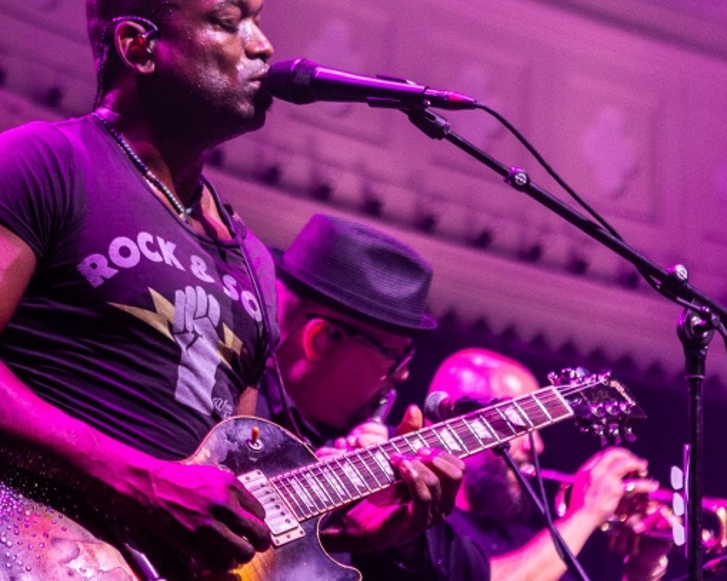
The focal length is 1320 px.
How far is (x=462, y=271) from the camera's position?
7071mm

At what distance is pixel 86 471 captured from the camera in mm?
2227

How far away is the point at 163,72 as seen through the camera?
282cm

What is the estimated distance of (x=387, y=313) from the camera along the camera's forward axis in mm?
3818

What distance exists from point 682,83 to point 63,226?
6325mm

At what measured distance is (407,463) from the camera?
284cm

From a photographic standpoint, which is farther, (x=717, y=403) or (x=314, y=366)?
(x=717, y=403)

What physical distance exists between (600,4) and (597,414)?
510cm

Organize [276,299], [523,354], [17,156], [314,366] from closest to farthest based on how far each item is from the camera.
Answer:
[17,156] → [276,299] → [314,366] → [523,354]

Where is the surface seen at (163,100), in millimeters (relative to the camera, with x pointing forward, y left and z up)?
(2821, 425, 404)

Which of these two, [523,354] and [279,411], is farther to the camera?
[523,354]

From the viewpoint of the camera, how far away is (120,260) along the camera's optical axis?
2.52 metres

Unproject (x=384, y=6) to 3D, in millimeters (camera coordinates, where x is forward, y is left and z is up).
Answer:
(7229, -118, 1557)

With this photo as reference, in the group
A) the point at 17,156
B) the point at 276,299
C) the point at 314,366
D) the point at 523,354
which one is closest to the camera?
the point at 17,156

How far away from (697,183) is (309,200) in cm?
278

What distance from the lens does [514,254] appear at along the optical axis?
24.0 ft

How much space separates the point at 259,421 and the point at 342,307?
43.9 inches

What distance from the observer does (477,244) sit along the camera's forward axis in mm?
7202

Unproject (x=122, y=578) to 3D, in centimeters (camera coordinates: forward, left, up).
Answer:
(226, 41, -49)

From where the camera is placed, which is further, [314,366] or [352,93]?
[314,366]

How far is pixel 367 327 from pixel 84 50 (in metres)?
2.72

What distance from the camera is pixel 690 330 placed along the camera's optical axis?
278 centimetres

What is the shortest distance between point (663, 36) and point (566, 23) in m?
0.73
